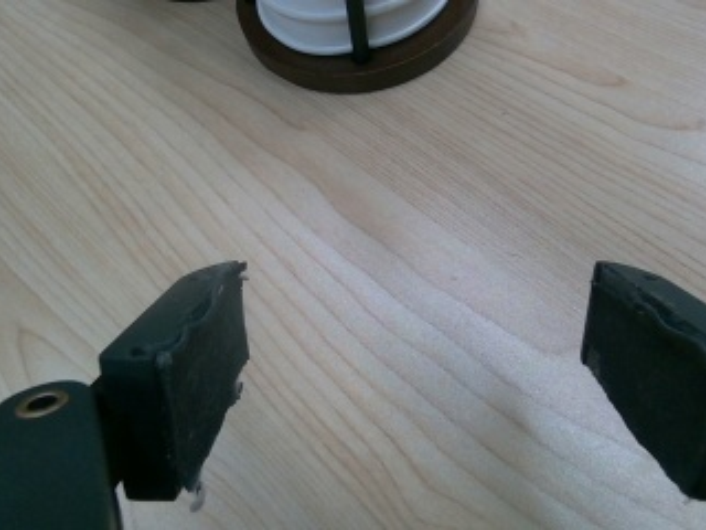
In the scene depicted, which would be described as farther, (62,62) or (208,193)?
(62,62)

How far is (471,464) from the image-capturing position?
0.452 ft

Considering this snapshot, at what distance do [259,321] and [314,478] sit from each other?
2.12 inches

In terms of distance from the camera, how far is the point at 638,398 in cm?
7.9

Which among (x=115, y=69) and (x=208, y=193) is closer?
(x=208, y=193)

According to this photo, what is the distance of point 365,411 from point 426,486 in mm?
28

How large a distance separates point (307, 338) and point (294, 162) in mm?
72

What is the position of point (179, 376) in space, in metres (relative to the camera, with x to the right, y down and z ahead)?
(-0.024, 0.016, 0.069)

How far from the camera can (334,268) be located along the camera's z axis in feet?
0.556

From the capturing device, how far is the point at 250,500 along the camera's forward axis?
0.471 feet

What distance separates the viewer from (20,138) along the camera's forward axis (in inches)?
8.59

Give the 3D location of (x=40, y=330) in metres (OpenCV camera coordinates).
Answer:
(-0.113, 0.024, 0.178)

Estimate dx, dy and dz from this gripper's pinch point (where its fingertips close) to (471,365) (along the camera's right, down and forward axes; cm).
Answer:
(2.3, 2.5, 3.7)

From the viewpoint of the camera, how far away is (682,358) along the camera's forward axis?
6.8 cm

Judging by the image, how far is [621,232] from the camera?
6.23 inches

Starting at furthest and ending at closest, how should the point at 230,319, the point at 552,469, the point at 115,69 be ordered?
the point at 115,69, the point at 552,469, the point at 230,319

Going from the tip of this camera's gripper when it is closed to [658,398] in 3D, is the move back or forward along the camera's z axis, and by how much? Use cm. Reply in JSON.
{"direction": "back", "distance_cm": 3.8}

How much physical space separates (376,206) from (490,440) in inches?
3.48

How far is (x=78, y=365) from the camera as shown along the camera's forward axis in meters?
0.170

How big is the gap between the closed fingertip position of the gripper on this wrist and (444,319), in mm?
48

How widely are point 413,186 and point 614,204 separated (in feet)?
0.232

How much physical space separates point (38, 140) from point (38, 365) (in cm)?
10.4

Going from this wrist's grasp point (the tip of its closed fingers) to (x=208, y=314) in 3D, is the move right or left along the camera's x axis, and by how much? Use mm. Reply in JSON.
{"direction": "left", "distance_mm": 38}

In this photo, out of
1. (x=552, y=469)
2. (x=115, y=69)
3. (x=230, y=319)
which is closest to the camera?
(x=230, y=319)

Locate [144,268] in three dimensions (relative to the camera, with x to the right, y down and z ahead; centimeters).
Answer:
(-7.7, 0.1, 18.2)

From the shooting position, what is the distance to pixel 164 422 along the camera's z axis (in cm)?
6.7

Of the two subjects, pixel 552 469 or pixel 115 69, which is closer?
pixel 552 469
